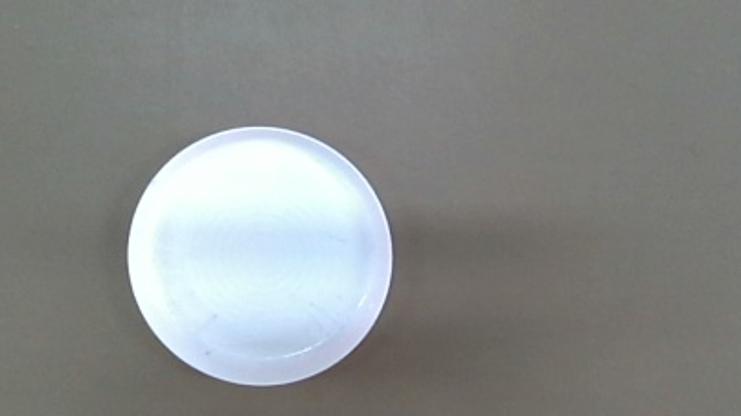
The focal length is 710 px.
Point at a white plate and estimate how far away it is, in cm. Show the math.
Location: (262, 258)
Endpoints: (127, 256), (392, 256)
Size in pixels = 392 − 127 = 265 px
Physical size ≈ 18.5 cm
Distance = focal length × physical size ÷ size in pixels = 710 × 18.5 ÷ 265 = 49.6 cm
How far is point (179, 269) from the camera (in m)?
0.51
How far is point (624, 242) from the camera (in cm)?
52.1
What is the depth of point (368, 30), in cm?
49.0
